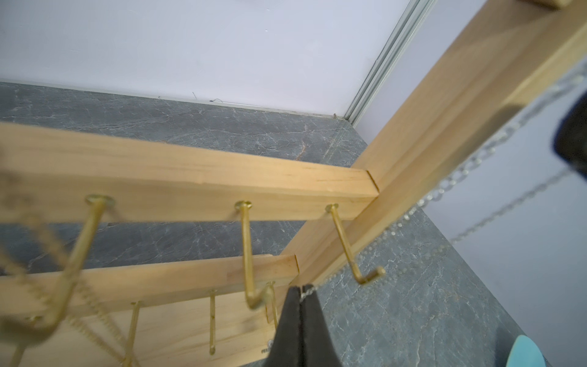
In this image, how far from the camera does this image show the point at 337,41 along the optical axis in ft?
1.573

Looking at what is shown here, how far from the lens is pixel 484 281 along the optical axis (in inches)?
16.01

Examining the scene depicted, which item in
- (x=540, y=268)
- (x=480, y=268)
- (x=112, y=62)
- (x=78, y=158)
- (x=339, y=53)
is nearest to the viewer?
(x=78, y=158)

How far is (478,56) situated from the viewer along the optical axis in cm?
6.5

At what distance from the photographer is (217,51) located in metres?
0.393

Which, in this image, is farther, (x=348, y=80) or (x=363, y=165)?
(x=348, y=80)

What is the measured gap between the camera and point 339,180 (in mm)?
91

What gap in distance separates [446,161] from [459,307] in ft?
1.237

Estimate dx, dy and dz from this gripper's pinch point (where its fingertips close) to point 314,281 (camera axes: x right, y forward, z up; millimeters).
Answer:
(13, 44, -13)

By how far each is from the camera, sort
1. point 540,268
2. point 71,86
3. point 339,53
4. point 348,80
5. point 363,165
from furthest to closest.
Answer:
point 348,80, point 339,53, point 540,268, point 71,86, point 363,165

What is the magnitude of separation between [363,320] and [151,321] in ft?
0.724

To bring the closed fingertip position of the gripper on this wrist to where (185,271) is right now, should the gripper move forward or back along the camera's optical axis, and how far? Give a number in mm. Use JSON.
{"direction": "forward", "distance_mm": 32}

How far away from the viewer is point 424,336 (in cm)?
26.7

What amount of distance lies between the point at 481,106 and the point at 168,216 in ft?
0.348

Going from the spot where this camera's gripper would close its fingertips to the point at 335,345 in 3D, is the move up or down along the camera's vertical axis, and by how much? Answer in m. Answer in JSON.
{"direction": "down", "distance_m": 0.114}

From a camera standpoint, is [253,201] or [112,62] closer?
[253,201]

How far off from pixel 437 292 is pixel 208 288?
359 millimetres

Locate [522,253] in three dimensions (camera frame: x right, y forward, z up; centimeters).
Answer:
(41.6, 37.8, -12.4)

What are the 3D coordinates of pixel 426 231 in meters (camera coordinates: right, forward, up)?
(0.267, 0.422, -0.097)

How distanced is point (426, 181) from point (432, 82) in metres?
0.035

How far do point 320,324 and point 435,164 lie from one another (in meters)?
0.067

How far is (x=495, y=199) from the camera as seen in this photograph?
0.408m

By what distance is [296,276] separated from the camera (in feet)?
0.510

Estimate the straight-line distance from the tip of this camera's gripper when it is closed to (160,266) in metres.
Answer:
0.087

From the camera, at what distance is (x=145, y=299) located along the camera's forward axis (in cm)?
11.8

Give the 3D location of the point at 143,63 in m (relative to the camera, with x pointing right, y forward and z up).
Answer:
(-0.264, 0.356, 0.191)

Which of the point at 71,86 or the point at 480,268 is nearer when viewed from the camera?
the point at 71,86
